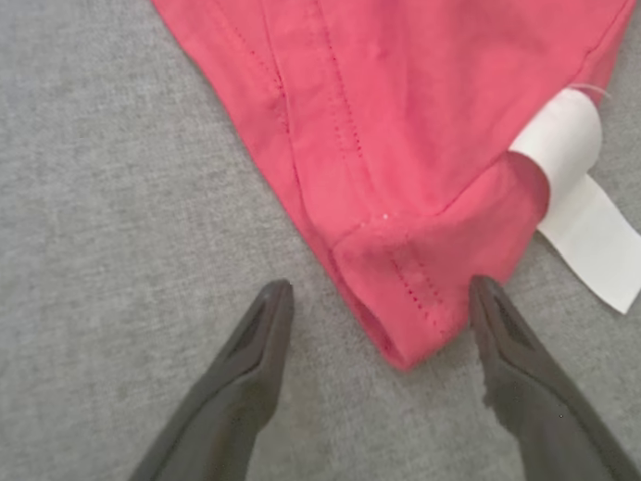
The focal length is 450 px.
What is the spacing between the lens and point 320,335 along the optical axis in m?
0.105

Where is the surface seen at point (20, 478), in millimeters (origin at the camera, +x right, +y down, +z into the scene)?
(-58, 47, 92)

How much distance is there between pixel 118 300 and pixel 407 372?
67 millimetres

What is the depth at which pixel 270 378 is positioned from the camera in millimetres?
83

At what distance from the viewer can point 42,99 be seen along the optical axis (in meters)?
0.123

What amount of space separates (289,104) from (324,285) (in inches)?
1.95

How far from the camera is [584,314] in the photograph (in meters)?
0.112

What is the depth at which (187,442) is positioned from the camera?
0.069 meters

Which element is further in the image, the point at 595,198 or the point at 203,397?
the point at 595,198

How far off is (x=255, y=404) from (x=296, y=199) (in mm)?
52

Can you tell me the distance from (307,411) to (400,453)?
2.3cm

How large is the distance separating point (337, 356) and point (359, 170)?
0.149 ft

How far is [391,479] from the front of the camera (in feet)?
0.317

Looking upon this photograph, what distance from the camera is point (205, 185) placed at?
11.6cm

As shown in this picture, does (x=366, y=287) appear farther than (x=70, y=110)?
No

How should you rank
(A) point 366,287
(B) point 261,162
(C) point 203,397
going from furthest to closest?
1. (B) point 261,162
2. (A) point 366,287
3. (C) point 203,397

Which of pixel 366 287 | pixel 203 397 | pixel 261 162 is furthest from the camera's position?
pixel 261 162

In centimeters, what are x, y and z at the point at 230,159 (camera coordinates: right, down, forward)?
(-2.3, -2.0, 11.9)

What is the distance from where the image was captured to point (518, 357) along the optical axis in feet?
0.250

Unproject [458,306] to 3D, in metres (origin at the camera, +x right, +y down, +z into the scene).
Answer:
(0.032, 0.015, 0.101)

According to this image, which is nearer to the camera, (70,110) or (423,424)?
(423,424)

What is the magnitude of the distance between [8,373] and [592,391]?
0.438 feet

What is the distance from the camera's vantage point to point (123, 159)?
0.118 meters
